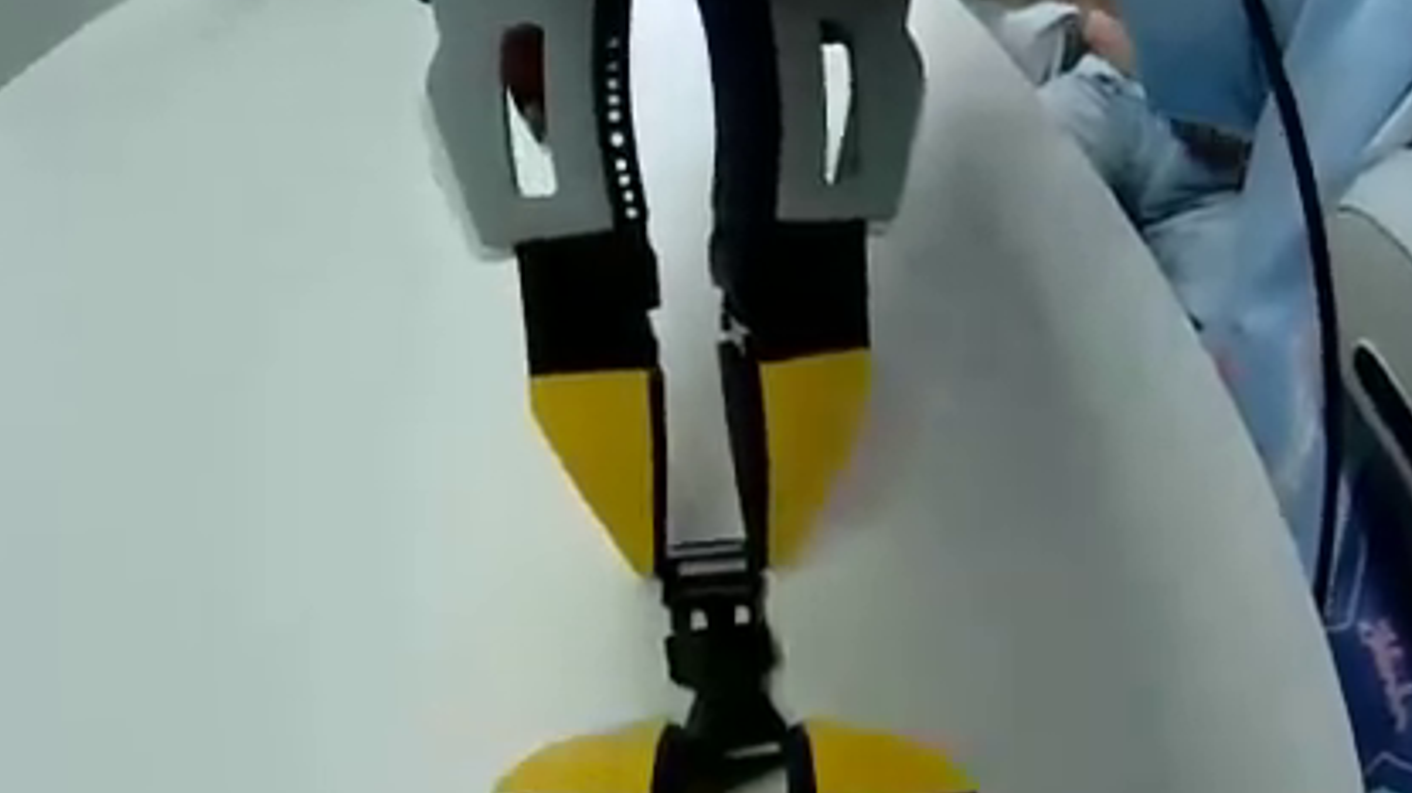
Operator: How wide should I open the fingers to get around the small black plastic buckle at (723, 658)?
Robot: 2.1cm.
